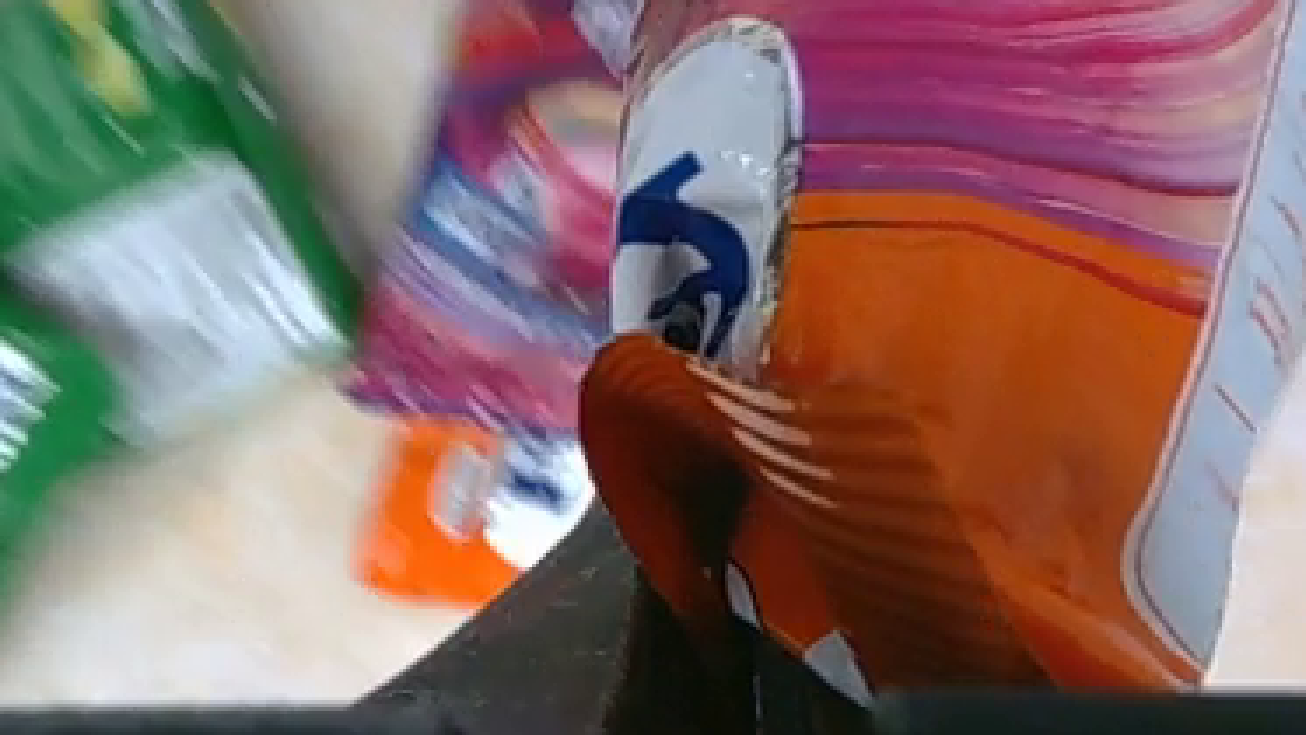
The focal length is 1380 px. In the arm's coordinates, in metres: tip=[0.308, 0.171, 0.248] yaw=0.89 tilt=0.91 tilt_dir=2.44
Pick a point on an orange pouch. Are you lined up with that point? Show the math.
Orange pouch: at (905, 82)
Spot straight below the gripper: (727, 345)
Offset right in the picture ~ 0.012 m
Offset up in the picture ~ 0.030 m
Picture right, in the arm's axes = (cos(yaw), sin(yaw)) = (cos(0.89), sin(0.89)) = (0.629, 0.777)
Picture up, in the arm's axes = (-sin(yaw), cos(yaw)) = (-0.777, 0.629)
Move = offset right * picture right + offset up * picture up = 0.012 * (0.629, 0.777) + 0.030 * (-0.777, 0.629) = (-0.016, 0.028) m
New position = tip + move = (0.308, 0.171) + (-0.016, 0.028) = (0.292, 0.199) m
Length of the move = sqrt((-0.016)**2 + 0.028**2) = 0.032 m
Lined up (within 0.02 m)? 0.032 >= 0.02, so no
